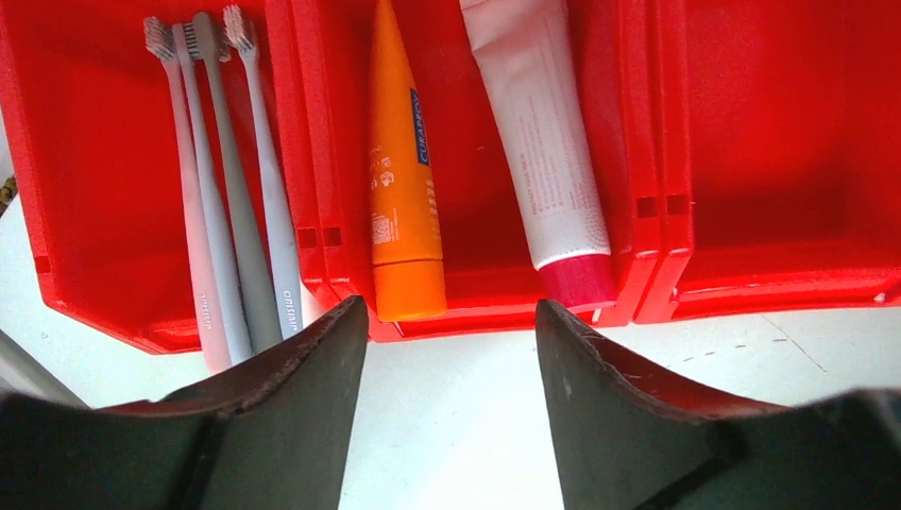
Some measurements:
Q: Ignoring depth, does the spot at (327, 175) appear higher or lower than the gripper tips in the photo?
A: higher
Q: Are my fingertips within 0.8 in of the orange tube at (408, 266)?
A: no
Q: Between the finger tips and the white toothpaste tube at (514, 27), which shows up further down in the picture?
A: the finger tips
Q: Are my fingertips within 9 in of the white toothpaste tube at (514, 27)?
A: yes
